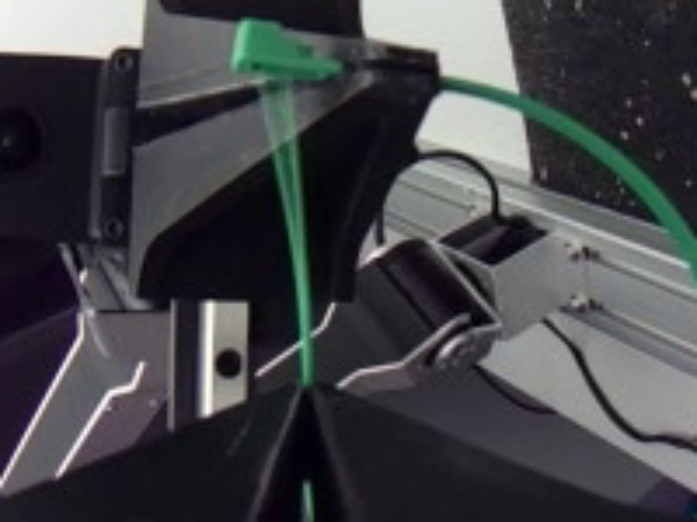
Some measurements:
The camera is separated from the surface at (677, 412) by 52.9 cm.
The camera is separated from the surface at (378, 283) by 47.5 cm.
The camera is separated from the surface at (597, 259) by 48.5 cm.
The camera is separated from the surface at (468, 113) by 58.7 cm.
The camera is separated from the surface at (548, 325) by 61.7 cm.
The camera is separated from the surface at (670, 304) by 44.0 cm.
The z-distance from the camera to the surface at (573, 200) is 51.3 cm.
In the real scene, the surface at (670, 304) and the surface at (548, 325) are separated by 18.2 cm, point to point.
